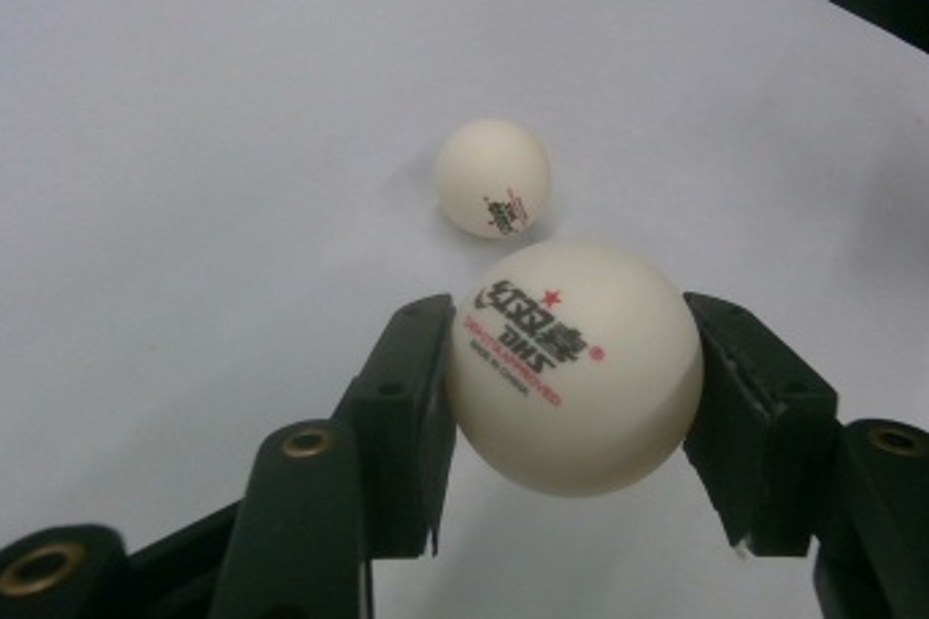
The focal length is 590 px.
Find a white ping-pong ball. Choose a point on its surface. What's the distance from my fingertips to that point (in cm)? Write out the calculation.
Where the fingertips would meet: at (560, 344), depth ~ 11.4 cm
White ping-pong ball: at (573, 368), depth ~ 7.0 cm
Ahead = object depth - fingertip depth = 7.0 - 11.4 = -4.4 cm
Right of the fingertips ~ -0.2 cm
Down from the fingertips ~ 0.0 cm
Straight-line distance = sqrt(ahead**2 + right**2 + down**2) = sqrt((-4.4)**2 + (-0.2)**2 + 0.0**2) = 4.4 cm
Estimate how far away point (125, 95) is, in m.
0.211
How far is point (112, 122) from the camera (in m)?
0.203
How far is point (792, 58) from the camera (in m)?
0.334
